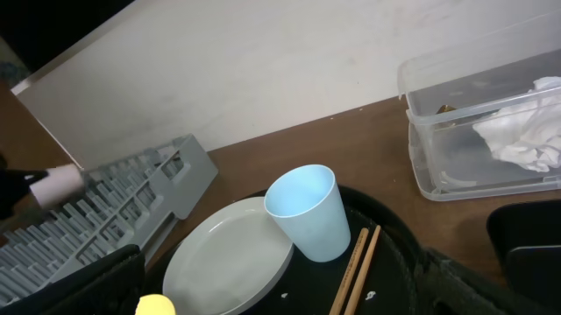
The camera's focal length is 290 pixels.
How wide is the light-blue cup at <316, 209> from the gripper's point of view? Reply in plain English. -> My estimate is 6.6cm.
wondering how long the light-blue cup at <316, 209> is
Reply in plain English. -> Roughly 10.2cm.
Measure how far the plate at <230, 259> and the light-blue cup at <316, 209> are from each other. Reply in plain English. -> They're about 17.5cm apart.
Which is nearer to us in this shot, the light-blue cup at <316, 209> or the plate at <230, 259>? Reply in plain English. -> The light-blue cup, by the look of it.
